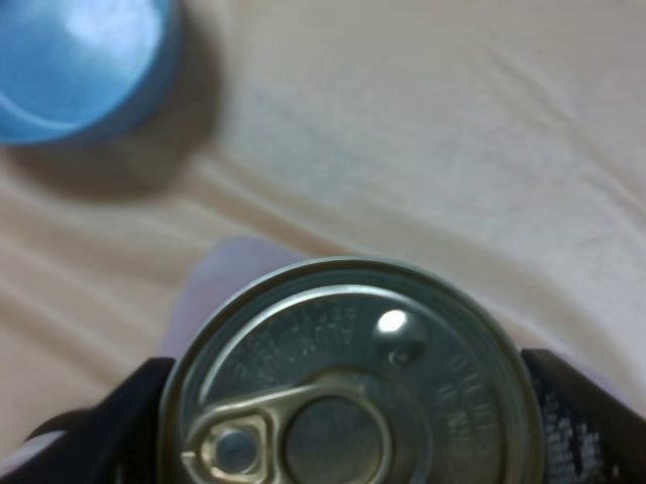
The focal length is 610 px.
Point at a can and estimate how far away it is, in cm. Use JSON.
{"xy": [355, 370], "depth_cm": 10.2}
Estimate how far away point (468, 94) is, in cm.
28.7
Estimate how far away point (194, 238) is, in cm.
28.3
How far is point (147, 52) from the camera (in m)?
0.28
